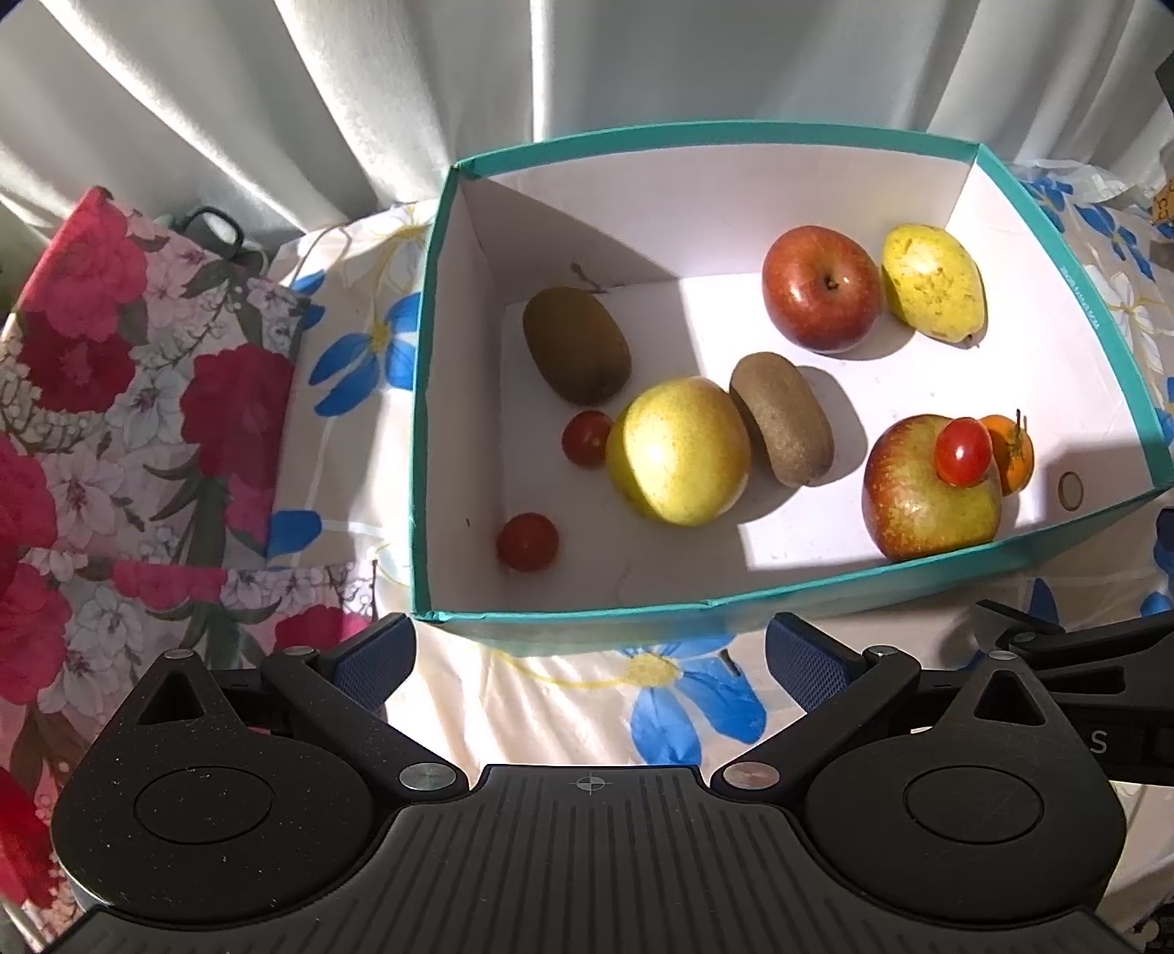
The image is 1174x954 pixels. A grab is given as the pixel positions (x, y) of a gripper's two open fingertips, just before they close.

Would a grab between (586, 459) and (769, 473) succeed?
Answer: Yes

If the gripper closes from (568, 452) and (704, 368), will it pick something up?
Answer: No

